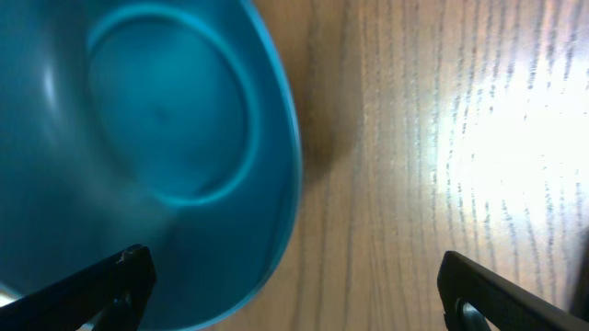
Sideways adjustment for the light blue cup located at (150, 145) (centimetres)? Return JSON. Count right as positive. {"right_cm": -8.0}
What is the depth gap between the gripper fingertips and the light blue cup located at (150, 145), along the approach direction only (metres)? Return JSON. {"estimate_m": 0.084}
